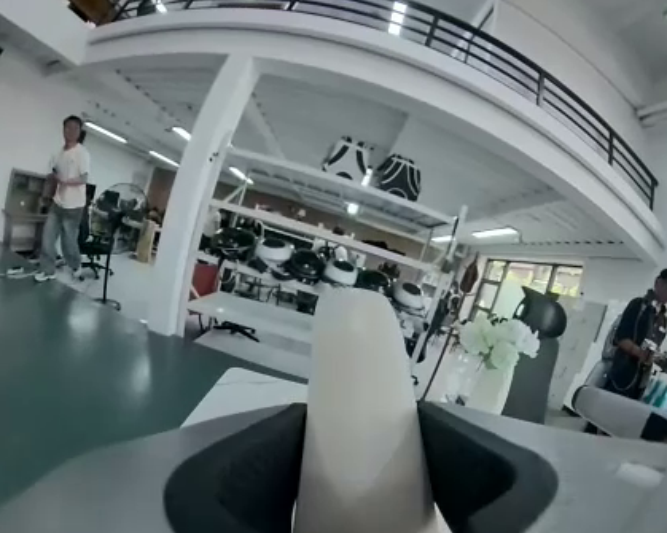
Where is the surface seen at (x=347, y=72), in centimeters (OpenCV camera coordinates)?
(7.2, -147.7, 157.2)

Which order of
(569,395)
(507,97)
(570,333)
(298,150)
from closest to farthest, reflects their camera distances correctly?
(507,97), (569,395), (570,333), (298,150)

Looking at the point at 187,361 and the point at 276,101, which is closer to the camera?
the point at 187,361

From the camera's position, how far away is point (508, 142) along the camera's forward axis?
1.559m

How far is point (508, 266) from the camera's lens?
497.7 centimetres

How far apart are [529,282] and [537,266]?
15.42 inches

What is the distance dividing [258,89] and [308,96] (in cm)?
63.5

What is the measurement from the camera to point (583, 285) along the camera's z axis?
9.013 feet

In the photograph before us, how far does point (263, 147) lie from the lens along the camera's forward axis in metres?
4.026

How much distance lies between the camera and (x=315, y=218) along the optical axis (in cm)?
685.6

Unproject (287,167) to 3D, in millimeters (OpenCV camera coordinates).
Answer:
(-347, -728, 1728)

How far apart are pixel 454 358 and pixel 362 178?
162.31 inches

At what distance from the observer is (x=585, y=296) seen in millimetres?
2630

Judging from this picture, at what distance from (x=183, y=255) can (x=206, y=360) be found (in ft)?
2.679

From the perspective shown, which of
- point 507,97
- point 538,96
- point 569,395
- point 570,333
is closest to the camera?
point 507,97

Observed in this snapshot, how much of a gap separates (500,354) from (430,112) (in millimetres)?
1984

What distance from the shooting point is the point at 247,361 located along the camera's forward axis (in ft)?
5.811

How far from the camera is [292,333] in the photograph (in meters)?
1.848

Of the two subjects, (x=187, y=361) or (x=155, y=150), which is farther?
(x=155, y=150)

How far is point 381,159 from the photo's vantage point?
340.4 centimetres

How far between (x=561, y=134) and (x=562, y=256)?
3.054 metres

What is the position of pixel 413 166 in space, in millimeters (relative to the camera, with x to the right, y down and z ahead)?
(627, -823, 1816)

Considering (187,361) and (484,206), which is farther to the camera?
(484,206)
